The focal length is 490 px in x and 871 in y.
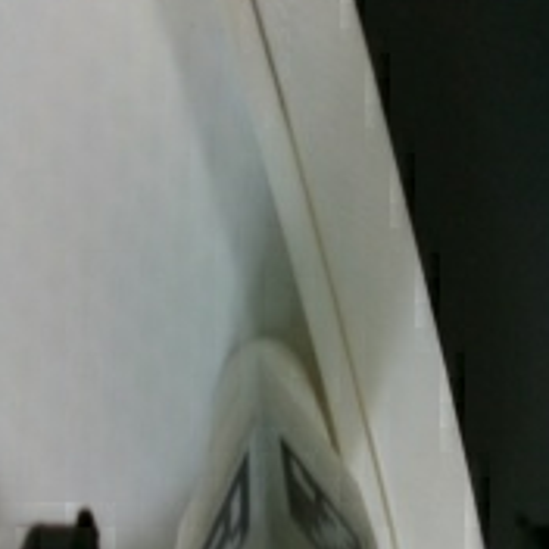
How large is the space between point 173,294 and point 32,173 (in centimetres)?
4.3

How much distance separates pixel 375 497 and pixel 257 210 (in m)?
0.055

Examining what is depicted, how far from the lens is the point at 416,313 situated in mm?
122

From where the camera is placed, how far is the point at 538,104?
14.8cm

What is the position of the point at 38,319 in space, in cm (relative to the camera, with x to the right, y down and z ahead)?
(-6.8, 0.7, 14.2)

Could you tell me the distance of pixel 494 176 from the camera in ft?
0.486

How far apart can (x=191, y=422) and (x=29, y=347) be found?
4.8 cm

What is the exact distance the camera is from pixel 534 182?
149mm

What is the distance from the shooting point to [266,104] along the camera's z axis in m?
0.115

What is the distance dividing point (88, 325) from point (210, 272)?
0.036m

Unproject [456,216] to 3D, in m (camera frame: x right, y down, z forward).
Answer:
(0.054, -0.010, 0.148)

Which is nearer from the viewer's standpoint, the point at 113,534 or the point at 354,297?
the point at 354,297

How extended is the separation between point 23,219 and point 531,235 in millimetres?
149

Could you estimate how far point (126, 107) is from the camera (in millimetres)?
139

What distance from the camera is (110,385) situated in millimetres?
145

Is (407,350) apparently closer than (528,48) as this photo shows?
Yes

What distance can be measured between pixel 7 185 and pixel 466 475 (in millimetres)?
132

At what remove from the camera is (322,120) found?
0.117 metres

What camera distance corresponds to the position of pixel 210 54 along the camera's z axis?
5.47 inches

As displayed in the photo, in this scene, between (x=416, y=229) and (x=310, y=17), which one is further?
(x=416, y=229)

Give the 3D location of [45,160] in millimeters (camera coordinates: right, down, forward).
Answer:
(-64, -18, 139)
